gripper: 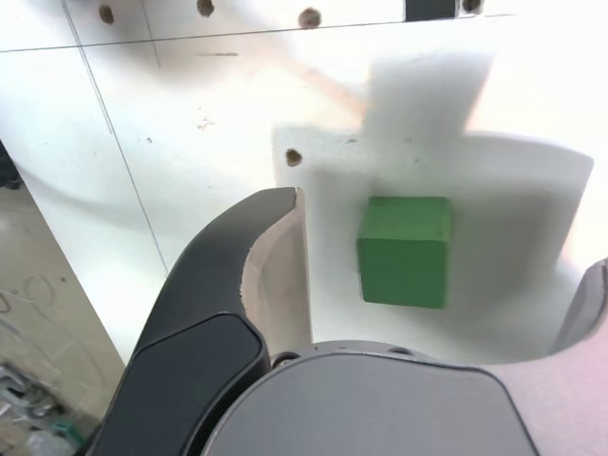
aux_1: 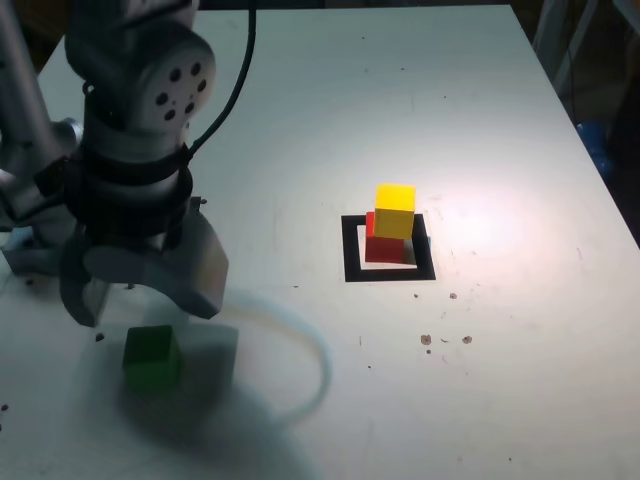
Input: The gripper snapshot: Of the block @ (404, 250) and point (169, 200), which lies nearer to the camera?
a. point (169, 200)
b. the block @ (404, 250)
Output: b.
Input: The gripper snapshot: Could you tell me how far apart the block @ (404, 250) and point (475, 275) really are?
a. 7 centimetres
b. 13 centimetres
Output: a.
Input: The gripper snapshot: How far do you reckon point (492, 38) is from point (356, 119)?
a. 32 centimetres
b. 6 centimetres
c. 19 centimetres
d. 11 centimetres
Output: b.
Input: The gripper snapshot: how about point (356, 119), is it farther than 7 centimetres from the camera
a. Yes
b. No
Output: a.
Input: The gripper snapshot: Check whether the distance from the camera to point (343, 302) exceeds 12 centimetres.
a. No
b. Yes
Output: b.
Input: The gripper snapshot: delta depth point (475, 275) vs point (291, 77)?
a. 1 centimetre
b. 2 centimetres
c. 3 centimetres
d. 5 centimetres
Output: c.
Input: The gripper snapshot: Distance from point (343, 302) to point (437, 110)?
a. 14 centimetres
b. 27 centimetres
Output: a.
